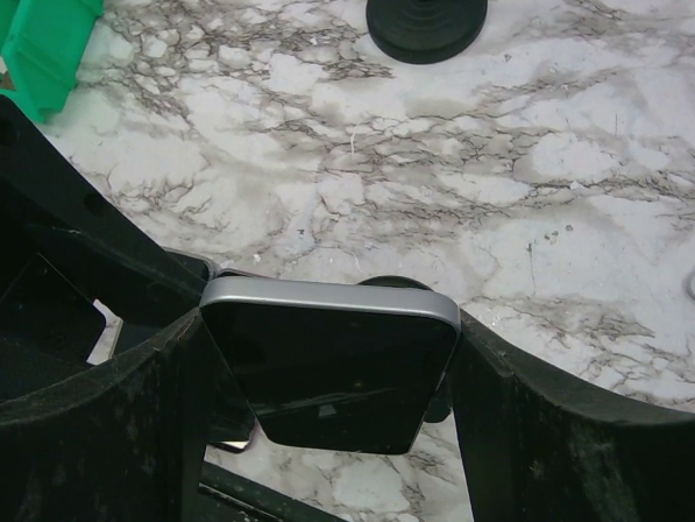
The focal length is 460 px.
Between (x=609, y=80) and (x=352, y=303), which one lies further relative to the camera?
(x=609, y=80)

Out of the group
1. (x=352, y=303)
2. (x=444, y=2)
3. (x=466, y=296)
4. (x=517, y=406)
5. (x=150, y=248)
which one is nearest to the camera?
(x=517, y=406)

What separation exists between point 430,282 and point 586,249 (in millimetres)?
127

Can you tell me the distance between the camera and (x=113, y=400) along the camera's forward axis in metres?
0.081

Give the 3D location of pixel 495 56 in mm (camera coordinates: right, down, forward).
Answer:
(135, -186, 412)

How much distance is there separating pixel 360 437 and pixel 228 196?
0.298 metres

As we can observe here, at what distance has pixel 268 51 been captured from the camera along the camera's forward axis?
0.456m

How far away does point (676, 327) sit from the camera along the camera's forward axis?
1.115 ft

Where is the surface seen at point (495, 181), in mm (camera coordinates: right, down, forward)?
(126, -68, 388)

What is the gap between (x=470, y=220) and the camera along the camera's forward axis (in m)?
0.384

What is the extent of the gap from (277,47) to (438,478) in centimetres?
41.9

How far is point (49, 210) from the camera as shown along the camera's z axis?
140 mm

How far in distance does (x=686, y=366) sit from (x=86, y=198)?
39.7cm

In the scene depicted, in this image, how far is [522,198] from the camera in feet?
1.249

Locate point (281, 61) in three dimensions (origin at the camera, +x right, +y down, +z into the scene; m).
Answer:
(-0.066, -0.198, 0.451)

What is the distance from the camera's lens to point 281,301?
11.4 centimetres

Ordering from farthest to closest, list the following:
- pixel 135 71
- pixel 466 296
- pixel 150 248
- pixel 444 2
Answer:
pixel 135 71 > pixel 444 2 > pixel 466 296 > pixel 150 248

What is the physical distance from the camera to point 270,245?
41.1cm

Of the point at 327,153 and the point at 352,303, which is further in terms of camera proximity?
the point at 327,153

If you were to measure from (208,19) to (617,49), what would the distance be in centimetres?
39.8

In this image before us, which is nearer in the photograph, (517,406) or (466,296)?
(517,406)

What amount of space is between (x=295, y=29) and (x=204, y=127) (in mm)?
134

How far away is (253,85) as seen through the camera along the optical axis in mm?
450
